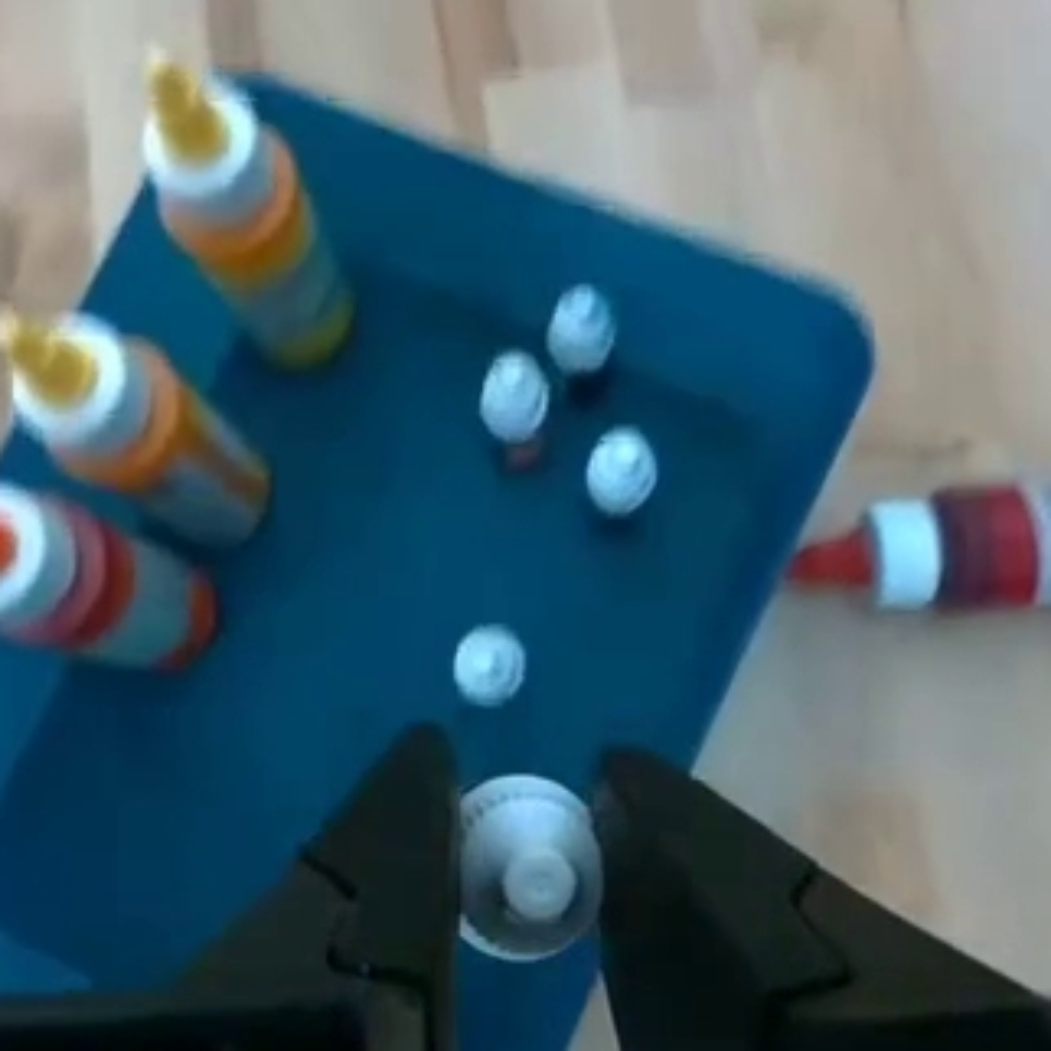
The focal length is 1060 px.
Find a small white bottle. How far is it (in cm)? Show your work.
Pixel: (530, 840)
Edge pixels: (532, 775), (532, 961)
Apparent size = 961 − 775 = 186 px
Actual size ≈ 1.7 cm
Distance from the camera = focal length × actual size ÷ apparent size = 1060 × 1.7 ÷ 186 = 9.7 cm
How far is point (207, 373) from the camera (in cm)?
32.7
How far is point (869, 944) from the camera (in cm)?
6.4
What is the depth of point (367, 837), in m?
0.079
